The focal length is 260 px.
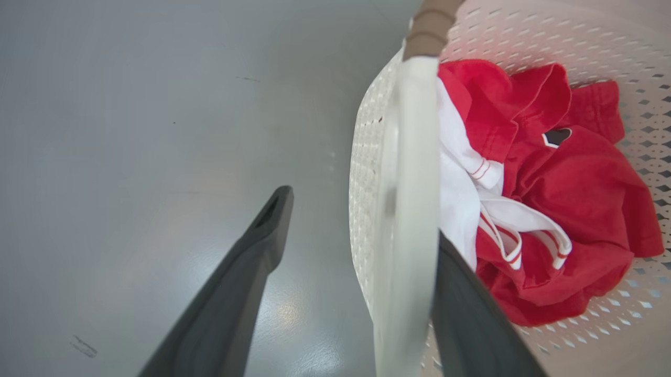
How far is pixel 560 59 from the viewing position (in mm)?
169

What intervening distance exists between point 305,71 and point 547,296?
256 mm

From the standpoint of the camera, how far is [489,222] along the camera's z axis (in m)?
0.153

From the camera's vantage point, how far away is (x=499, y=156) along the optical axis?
6.80 inches

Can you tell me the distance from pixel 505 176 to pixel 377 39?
0.509ft

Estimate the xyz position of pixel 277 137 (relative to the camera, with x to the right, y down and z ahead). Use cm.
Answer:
(-4.8, -3.7, 21.9)

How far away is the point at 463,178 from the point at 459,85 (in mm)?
62

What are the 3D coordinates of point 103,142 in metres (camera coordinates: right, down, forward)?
(-0.188, -0.032, 0.202)

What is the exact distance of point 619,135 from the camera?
19.2 centimetres

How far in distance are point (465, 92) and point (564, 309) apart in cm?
18.5

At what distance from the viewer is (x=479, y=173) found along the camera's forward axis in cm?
16.1

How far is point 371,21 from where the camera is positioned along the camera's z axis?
0.226 m

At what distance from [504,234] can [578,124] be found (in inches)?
5.13

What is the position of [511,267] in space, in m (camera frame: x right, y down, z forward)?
(0.107, 0.052, 0.151)

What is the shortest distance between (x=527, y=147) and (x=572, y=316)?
5.41 inches

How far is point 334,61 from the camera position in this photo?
21.8 centimetres

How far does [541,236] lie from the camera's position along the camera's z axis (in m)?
0.157

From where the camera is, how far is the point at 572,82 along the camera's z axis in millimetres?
197
